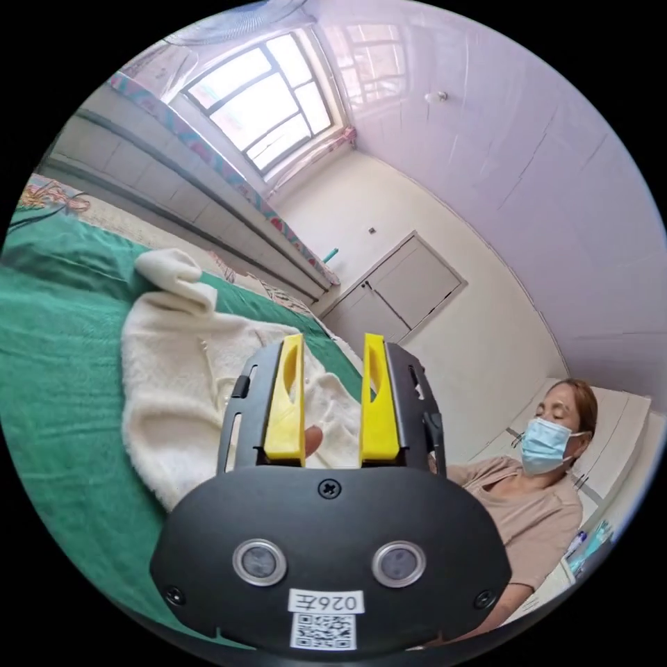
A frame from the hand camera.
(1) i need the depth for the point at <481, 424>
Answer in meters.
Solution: ~2.283 meters.
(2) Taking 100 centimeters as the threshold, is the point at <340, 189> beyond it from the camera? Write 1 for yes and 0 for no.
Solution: 1
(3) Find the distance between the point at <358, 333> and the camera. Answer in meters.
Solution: ~2.851 meters.
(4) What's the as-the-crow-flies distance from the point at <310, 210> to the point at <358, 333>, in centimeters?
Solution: ~234.7 centimeters.
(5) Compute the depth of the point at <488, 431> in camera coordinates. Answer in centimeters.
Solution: ~224.3 centimeters.
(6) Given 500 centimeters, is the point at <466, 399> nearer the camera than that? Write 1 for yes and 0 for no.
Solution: 1
